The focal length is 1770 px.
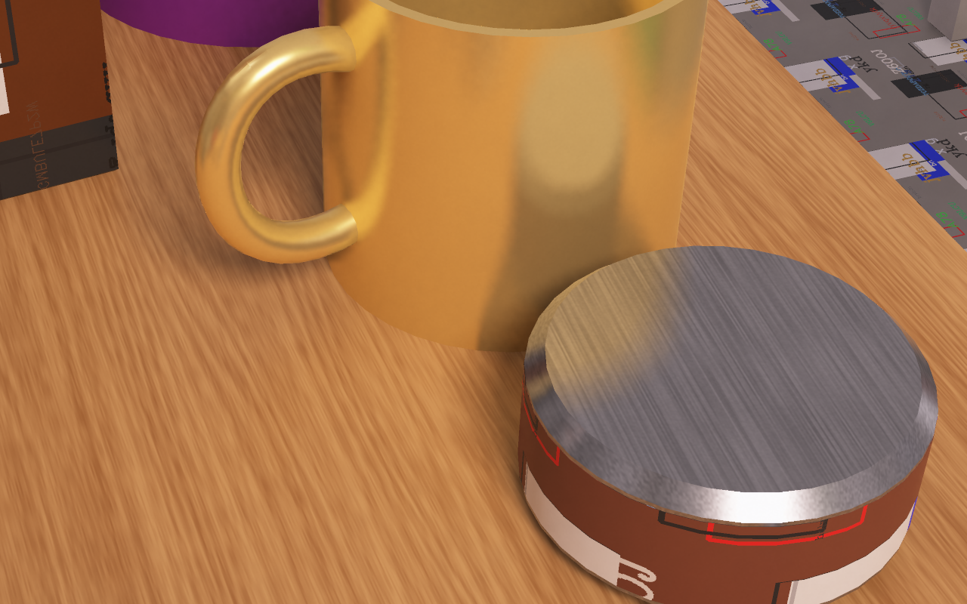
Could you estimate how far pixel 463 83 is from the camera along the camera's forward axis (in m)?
0.372

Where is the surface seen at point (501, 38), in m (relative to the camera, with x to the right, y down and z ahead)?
(0.004, -0.054, 0.363)

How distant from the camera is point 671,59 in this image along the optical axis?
38.5cm

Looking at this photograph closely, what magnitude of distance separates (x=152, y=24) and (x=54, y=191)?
0.082 metres

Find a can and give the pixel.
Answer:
[724, 428]

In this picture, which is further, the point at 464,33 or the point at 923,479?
the point at 923,479

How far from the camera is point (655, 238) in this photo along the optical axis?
1.370ft

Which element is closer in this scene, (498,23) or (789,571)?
(789,571)

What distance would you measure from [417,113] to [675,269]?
0.066m

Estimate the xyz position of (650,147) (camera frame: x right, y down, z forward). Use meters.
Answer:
(0.037, -0.034, 0.396)

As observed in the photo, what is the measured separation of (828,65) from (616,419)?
1.697m

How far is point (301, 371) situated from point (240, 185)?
4.7 cm

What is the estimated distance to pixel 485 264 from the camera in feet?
1.313

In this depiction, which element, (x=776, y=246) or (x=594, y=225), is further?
(x=776, y=246)

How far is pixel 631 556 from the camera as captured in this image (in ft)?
1.139

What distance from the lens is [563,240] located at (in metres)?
0.398

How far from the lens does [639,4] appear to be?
0.437 m

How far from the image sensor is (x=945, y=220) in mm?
1759
